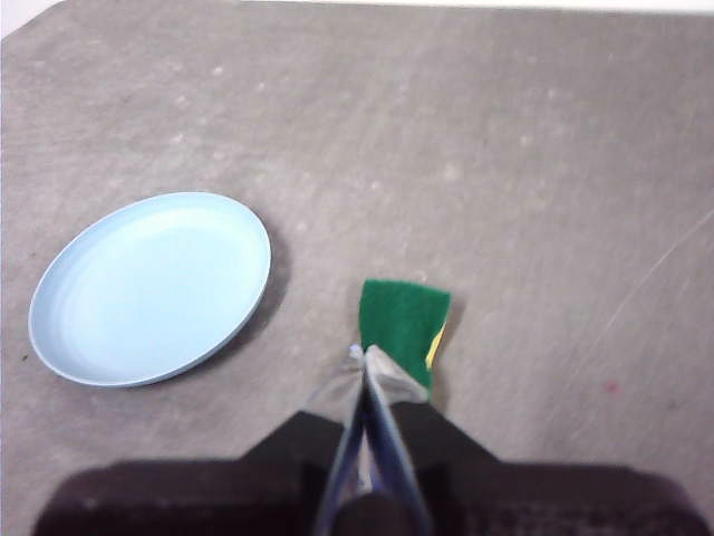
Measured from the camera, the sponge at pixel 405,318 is 36 cm away.
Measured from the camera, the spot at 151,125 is 62 cm away.
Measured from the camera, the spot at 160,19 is 81 cm away.
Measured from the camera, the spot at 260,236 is 45 cm away.
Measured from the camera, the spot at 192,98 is 65 cm away.
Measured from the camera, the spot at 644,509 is 5 cm away.
